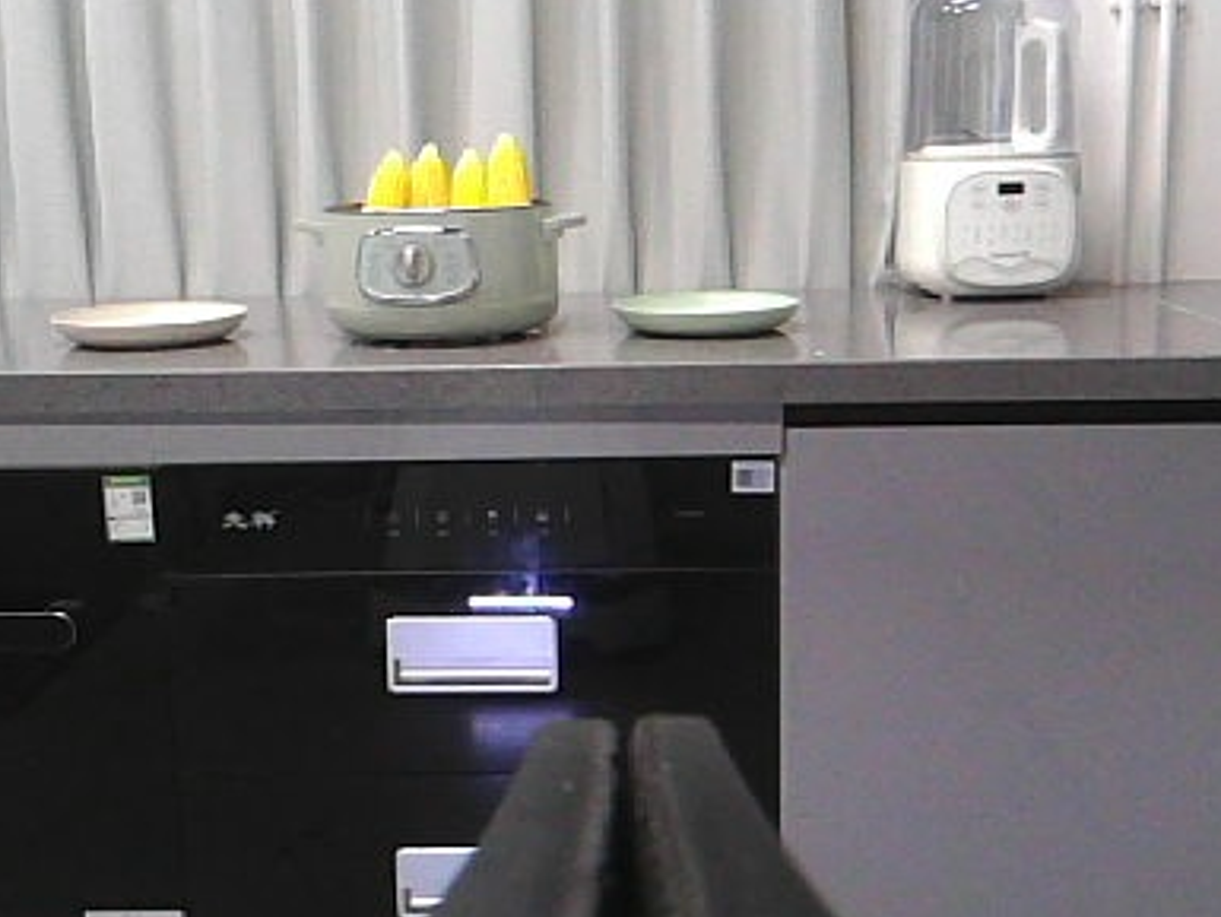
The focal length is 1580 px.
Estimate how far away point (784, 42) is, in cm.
197.2
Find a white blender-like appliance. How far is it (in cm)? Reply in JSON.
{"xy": [991, 150], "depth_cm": 181.4}
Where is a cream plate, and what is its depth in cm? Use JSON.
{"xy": [673, 315], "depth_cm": 157.0}
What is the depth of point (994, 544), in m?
1.45
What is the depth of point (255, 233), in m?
2.05
